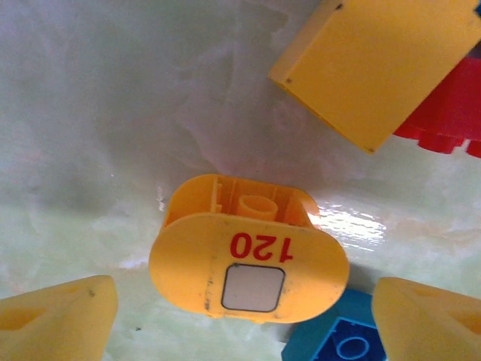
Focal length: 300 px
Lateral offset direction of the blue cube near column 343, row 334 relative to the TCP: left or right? right
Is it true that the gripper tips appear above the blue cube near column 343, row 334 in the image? yes
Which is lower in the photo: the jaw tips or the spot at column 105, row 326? the spot at column 105, row 326
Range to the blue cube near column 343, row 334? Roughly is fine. approx. 12cm
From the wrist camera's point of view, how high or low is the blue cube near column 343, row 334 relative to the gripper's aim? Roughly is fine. 4cm down
